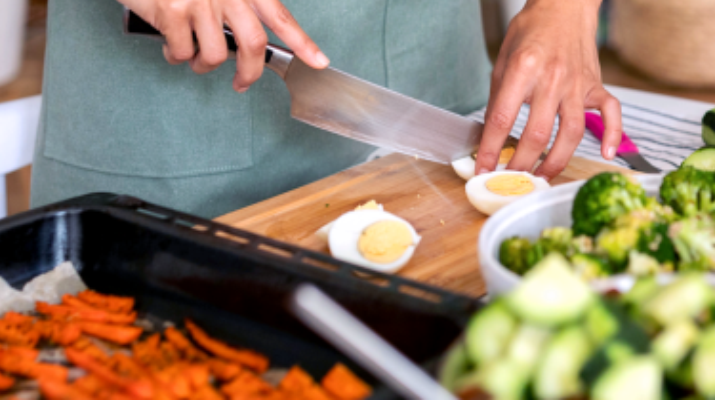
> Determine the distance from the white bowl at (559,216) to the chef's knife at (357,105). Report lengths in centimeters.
About 22.5 cm
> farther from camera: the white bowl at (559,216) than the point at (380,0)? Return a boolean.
False
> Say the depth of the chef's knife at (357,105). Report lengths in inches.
About 36.6 in
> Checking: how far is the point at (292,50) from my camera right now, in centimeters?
About 89.1 cm
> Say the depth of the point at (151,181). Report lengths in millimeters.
About 1007 mm
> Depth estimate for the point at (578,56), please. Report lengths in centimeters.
About 97.0 cm
